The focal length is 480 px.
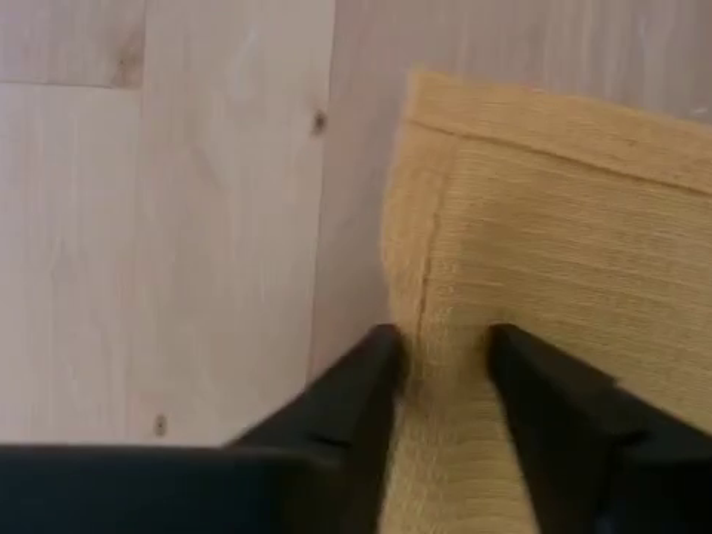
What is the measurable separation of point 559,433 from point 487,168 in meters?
0.052

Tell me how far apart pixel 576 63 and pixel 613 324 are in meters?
0.054

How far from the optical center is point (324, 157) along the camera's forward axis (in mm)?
106

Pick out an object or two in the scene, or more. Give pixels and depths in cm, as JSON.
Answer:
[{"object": "towel", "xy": [638, 297], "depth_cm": 9.1}]

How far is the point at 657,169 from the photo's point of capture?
0.290 feet

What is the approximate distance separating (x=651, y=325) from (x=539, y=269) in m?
0.025

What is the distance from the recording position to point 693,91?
89 mm

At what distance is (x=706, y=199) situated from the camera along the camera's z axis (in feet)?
0.286

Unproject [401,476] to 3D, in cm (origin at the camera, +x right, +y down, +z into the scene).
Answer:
(1.0, 4.5, 10.2)

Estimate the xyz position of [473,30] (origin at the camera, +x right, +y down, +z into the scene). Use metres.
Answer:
(0.025, -0.050, 0.099)

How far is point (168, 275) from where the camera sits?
0.116 m

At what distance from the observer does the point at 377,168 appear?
0.330 feet

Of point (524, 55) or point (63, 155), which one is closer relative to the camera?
point (524, 55)

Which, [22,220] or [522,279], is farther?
[22,220]

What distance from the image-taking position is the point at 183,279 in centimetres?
11.6

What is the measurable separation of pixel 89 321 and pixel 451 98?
0.324 feet

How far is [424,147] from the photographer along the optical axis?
98 millimetres
